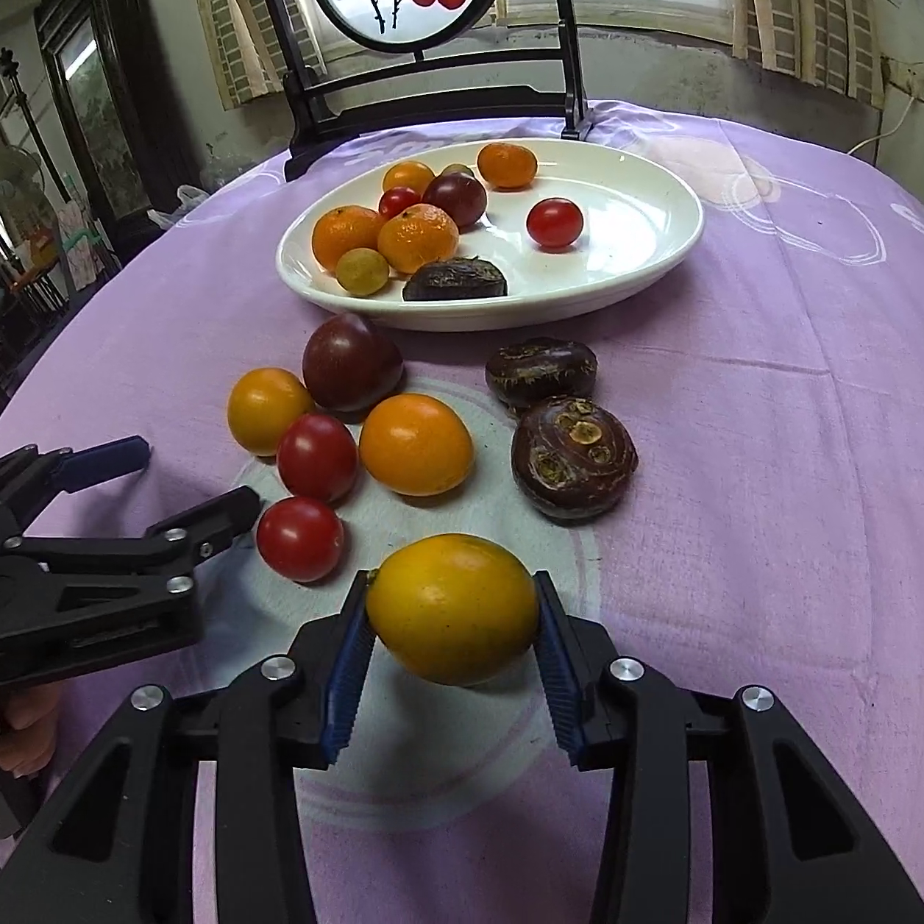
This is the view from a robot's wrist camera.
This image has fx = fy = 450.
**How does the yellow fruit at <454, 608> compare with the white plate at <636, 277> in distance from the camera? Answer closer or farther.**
closer

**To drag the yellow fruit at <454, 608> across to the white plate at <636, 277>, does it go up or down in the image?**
up

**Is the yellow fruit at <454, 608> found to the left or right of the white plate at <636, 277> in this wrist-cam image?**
left

